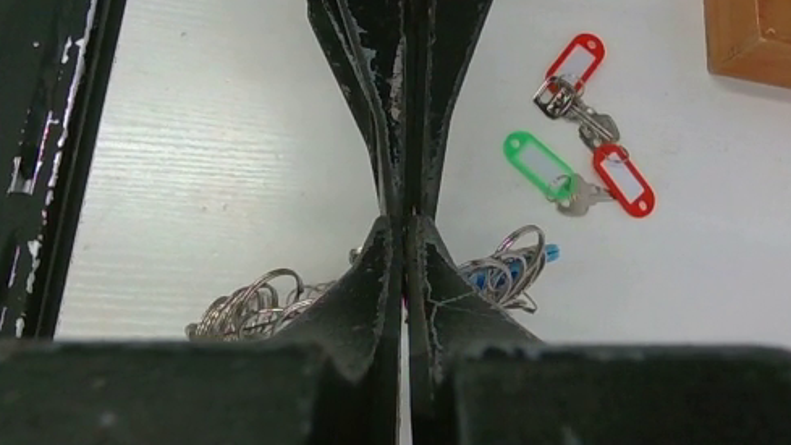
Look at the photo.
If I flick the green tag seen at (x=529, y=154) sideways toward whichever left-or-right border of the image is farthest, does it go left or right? left
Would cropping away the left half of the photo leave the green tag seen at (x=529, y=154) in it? yes
